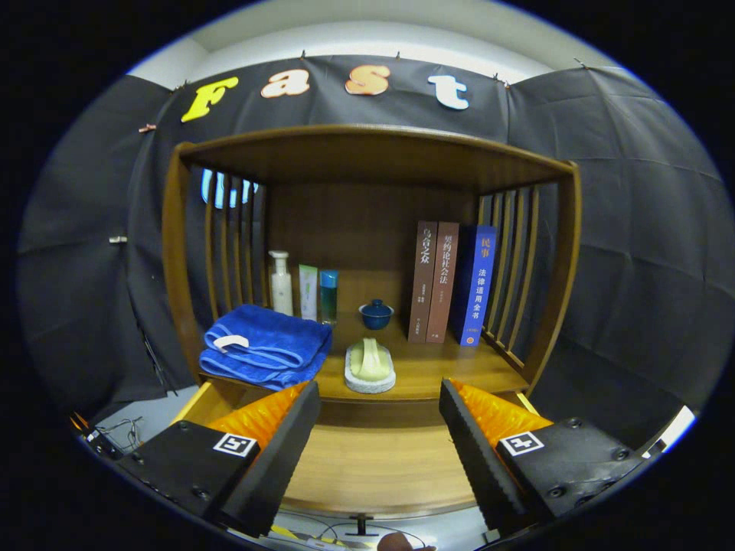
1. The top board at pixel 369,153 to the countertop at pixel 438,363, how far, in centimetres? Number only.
40.3
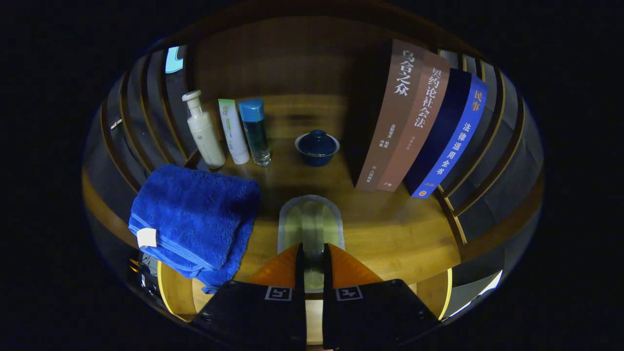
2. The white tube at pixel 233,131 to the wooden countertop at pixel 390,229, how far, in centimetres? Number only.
30.9
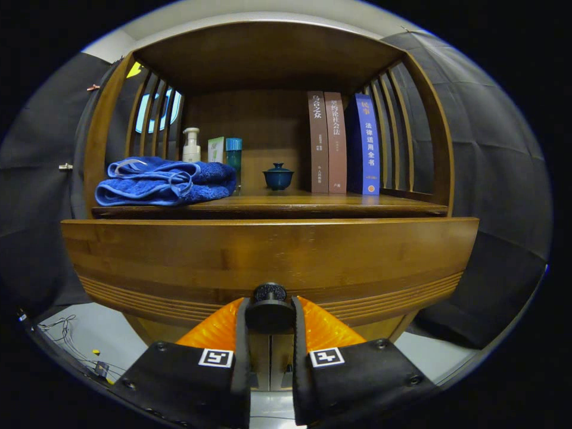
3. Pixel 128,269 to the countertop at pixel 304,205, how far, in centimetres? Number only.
19.6
